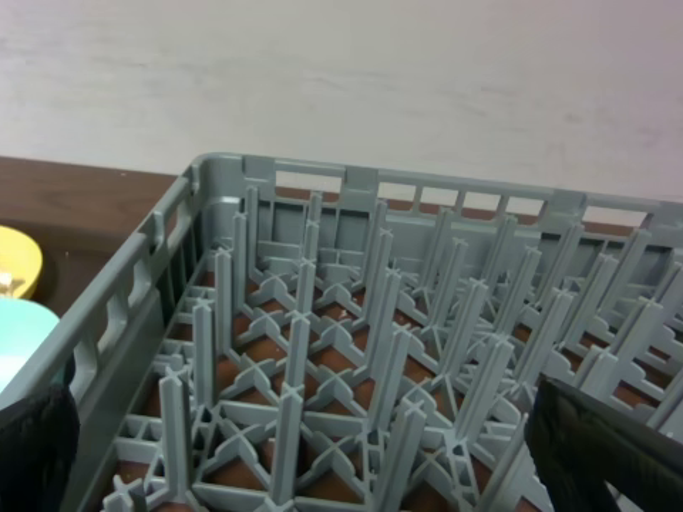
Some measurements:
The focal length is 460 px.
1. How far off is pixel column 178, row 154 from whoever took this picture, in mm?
587 mm
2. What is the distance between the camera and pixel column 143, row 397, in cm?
28.5 cm
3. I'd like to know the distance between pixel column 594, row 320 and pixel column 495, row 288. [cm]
8.2 cm
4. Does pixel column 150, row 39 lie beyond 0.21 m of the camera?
Yes
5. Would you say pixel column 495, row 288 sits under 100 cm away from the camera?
Yes
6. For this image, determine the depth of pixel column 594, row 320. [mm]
410 mm
